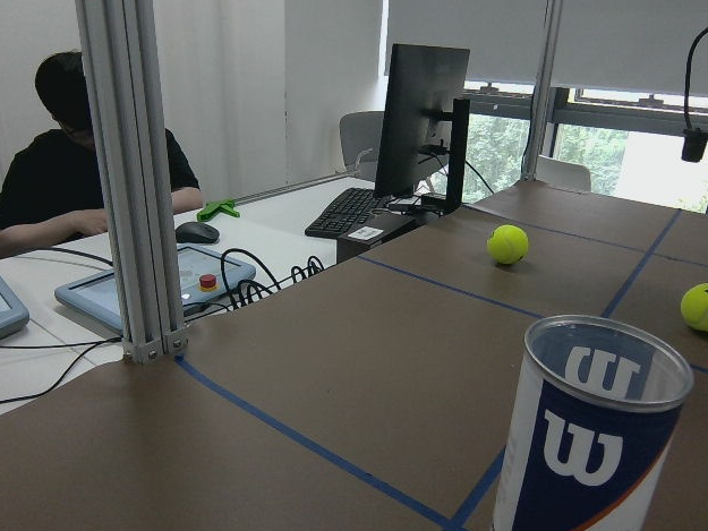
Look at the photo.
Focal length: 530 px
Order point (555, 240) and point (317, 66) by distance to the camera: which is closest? Point (555, 240)
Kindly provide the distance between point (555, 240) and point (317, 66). 1.82 m
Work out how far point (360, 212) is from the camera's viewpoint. 1.45 m
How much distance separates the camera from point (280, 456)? 0.47 m
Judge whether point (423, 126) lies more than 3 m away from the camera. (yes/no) No
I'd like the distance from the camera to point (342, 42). 2.61 m
